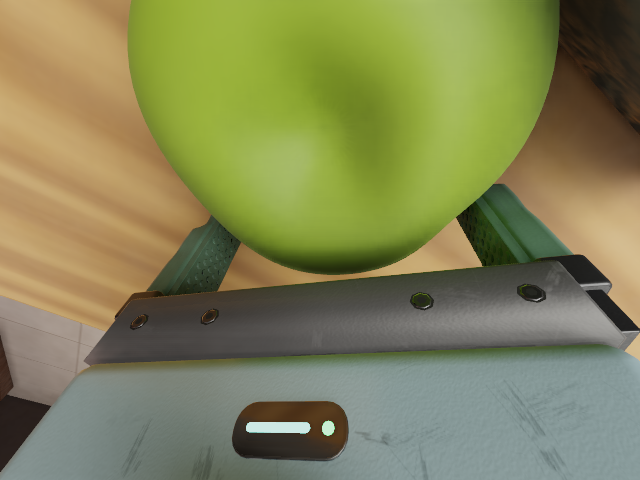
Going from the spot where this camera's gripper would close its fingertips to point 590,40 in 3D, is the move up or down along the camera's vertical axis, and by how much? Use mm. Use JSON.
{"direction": "up", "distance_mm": 38}

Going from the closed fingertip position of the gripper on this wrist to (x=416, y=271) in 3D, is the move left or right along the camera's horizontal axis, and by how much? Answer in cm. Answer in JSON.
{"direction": "right", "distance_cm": 5.5}

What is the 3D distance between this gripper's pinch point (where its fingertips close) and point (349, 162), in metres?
0.076

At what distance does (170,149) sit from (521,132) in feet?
0.305

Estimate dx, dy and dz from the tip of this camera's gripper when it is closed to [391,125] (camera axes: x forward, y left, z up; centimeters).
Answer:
(-9.0, -0.6, 0.1)

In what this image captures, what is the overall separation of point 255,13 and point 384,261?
0.224 feet

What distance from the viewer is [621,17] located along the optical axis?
0.224 ft

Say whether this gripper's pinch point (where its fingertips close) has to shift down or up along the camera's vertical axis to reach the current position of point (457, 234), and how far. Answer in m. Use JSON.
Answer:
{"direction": "down", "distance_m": 0.021}

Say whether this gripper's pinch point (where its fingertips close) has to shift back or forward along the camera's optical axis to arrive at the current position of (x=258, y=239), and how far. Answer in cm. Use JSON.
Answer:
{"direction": "back", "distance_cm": 6.3}

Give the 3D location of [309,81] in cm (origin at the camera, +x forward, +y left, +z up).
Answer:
(6.2, 0.2, 3.6)

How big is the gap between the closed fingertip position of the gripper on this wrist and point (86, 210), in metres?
0.158

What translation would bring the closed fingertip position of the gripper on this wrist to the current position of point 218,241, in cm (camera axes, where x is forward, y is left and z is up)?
(-2.0, 5.8, -2.5)

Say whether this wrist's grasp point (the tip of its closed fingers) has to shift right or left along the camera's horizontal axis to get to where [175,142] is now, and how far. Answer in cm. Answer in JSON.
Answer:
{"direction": "left", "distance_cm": 4.7}

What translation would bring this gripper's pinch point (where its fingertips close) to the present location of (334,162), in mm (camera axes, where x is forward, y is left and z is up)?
(-74, 5, -3)

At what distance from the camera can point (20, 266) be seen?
21.1 cm

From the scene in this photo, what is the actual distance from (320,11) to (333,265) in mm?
64

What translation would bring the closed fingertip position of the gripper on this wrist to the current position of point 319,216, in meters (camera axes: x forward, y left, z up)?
(-0.070, 0.010, -0.018)

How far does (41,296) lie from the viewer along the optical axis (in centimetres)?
23.4

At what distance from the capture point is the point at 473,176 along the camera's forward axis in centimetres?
7.1

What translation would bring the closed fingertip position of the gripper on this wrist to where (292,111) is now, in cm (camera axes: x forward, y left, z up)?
(-8.1, 1.6, 0.8)
